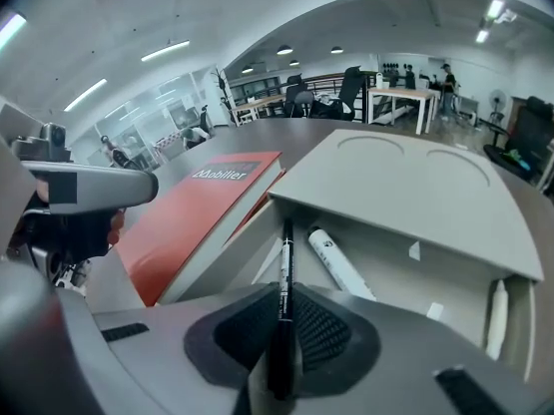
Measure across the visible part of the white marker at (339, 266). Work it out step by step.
Physical span ~ 1.8 cm
Edges: (329, 275), (349, 259)
Span in the image = sqrt((349 - 329)**2 + (275 - 259)**2) = 26 px
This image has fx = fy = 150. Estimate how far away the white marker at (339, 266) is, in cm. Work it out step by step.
Distance = focal length * physical span / span in the image = 150 * 1.8 / 26 = 10.4 cm
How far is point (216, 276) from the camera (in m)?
0.110
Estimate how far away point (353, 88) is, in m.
1.542
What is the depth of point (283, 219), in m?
0.155
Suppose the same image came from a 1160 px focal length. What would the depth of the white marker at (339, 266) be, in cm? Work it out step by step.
Distance = focal length * physical span / span in the image = 1160 * 1.8 / 26 = 80.3 cm
